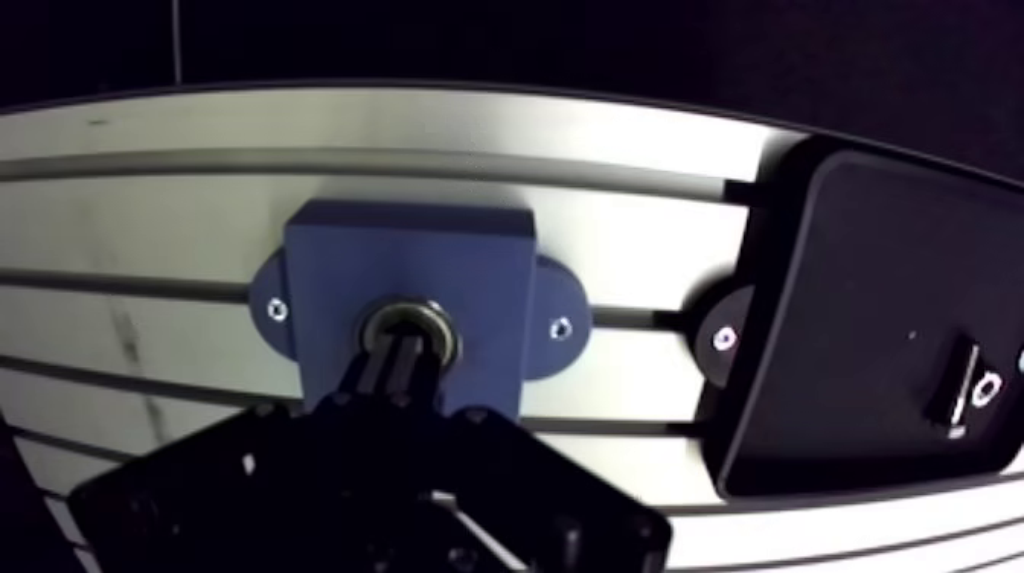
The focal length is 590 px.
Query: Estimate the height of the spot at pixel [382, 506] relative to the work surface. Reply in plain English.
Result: Measured up from the work surface, the spot at pixel [382, 506] is at 11.0cm.
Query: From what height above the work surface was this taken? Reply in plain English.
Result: The lens's height over the work surface is 17.9cm.
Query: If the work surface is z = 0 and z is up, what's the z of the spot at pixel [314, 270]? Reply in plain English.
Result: Measured up from the work surface, the spot at pixel [314, 270] is at 2.5cm.
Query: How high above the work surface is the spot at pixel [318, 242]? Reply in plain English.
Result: The spot at pixel [318, 242] is 2.5cm above the work surface.
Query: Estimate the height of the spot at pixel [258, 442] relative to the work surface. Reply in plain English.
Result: Relative to the work surface, the height of the spot at pixel [258, 442] is 8.6cm.
